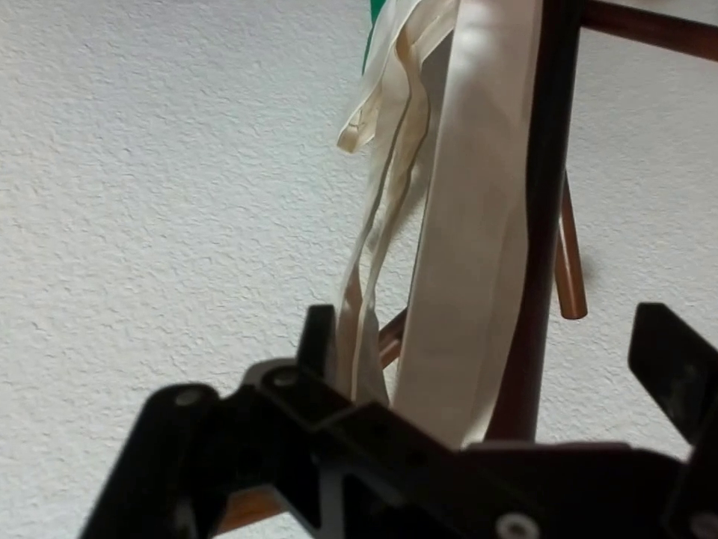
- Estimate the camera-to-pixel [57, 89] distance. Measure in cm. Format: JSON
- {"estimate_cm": 56.6}
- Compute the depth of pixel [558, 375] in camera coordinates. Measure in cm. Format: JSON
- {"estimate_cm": 51.0}
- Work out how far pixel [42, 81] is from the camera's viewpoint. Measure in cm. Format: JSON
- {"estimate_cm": 56.8}
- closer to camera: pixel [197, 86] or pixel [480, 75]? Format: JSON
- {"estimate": "pixel [480, 75]"}
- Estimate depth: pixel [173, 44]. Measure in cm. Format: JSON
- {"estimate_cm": 62.1}
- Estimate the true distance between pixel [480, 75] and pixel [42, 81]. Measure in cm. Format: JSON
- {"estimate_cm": 53.0}
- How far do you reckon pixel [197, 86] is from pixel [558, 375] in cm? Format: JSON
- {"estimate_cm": 47.6}
